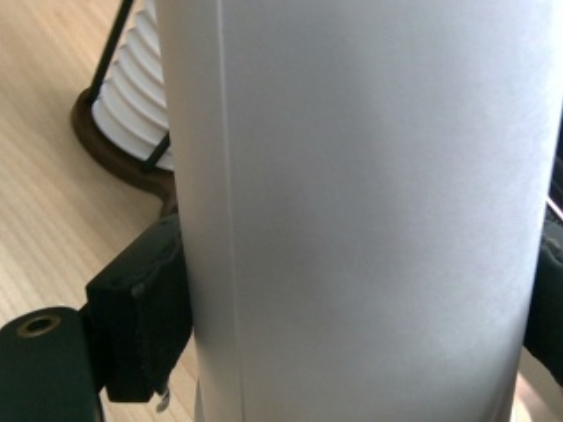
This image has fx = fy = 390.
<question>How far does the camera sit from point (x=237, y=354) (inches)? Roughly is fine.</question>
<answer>3 in</answer>
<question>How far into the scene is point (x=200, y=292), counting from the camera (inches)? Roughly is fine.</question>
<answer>3 in</answer>
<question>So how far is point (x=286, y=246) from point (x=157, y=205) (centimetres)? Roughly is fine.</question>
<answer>24 cm</answer>
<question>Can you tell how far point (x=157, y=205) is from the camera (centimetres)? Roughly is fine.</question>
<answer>28 cm</answer>
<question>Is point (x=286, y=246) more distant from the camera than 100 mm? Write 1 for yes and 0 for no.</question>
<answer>0</answer>
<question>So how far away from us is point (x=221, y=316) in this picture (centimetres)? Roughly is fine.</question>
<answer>7 cm</answer>
